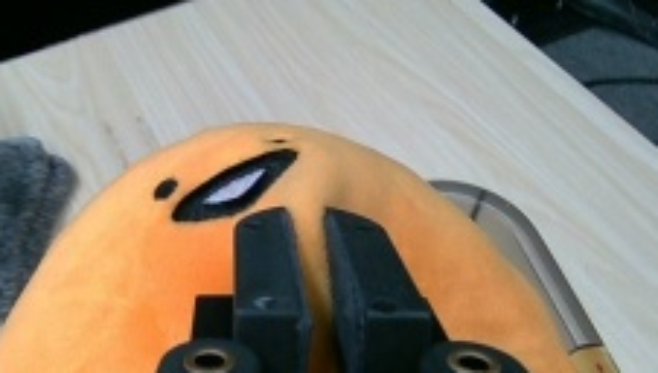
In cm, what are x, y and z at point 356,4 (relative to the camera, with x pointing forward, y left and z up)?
(57.2, -2.2, 16.0)

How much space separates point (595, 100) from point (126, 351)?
476mm

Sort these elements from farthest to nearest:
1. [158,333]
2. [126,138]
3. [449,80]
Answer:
[449,80] > [126,138] > [158,333]

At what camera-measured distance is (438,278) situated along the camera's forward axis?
5.21 inches

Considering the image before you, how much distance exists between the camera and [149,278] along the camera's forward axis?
11.7 cm

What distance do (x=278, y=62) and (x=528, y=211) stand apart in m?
0.22

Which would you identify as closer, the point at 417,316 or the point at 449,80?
the point at 417,316

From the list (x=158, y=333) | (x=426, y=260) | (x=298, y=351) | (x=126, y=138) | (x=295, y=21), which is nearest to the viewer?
(x=298, y=351)

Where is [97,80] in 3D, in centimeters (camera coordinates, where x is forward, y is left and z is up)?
(49.4, 18.7, 8.6)

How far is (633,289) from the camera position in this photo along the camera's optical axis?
1.325 ft

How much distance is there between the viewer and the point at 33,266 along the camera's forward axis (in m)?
0.37

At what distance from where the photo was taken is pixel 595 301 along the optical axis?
0.40 meters

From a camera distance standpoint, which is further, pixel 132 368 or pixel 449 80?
pixel 449 80

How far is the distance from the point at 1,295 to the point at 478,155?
0.33m

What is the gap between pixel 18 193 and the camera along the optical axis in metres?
0.38

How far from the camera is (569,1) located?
1.68 meters

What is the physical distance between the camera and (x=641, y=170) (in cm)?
46.7

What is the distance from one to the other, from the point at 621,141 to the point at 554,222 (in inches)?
3.80

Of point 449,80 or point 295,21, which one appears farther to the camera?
point 295,21

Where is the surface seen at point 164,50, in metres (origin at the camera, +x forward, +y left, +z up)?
(0.519, 0.138, 0.113)

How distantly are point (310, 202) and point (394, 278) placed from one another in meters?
0.05

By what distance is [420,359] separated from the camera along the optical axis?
0.250 ft

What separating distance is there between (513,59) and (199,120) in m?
0.26
